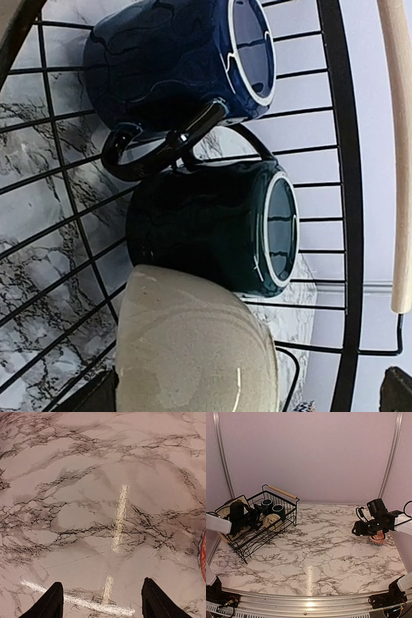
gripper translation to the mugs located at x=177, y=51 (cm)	left 3; up 11; forward 8
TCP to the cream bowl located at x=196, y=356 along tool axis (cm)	2
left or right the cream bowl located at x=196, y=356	left
